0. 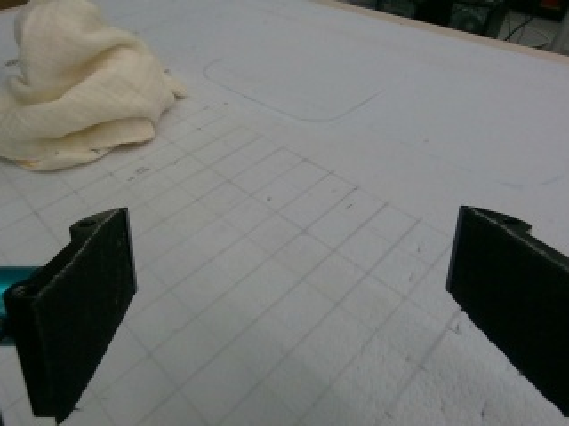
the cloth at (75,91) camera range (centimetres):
22.2
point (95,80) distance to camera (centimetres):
22.6
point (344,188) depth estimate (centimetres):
22.7
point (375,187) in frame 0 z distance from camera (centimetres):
22.9
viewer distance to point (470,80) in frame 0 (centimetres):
33.2
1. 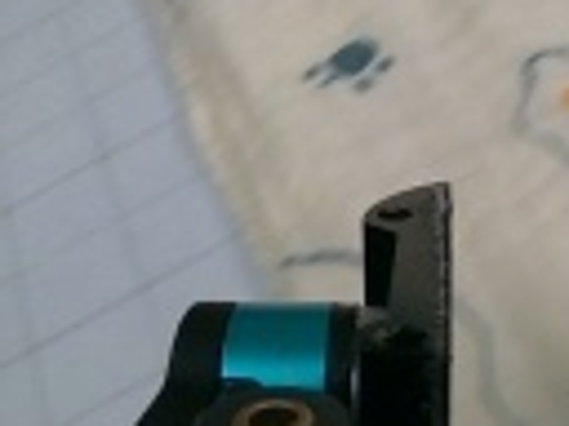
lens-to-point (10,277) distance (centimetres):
20.1
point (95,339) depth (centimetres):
18.2
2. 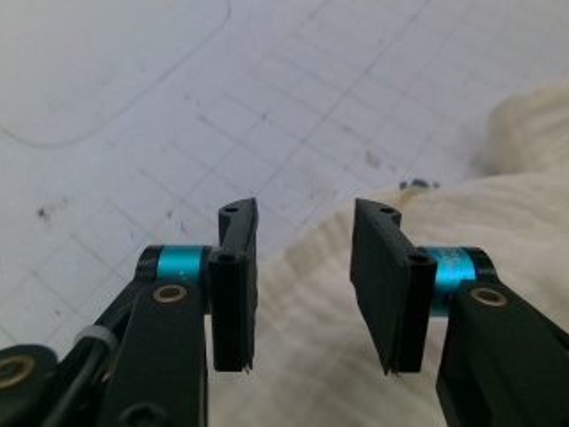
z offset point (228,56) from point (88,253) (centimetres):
5.6
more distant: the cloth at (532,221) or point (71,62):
point (71,62)
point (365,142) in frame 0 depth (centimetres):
26.2
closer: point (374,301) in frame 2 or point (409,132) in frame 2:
point (374,301) in frame 2
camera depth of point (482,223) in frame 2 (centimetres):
14.2
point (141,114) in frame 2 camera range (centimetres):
18.3
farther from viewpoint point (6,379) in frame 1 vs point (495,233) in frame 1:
point (6,379) in frame 1
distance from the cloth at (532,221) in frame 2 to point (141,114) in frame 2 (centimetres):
17.2
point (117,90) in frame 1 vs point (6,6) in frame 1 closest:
point (117,90) in frame 1
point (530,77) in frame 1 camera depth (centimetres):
17.7
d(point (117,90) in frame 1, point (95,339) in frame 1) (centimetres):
6.6
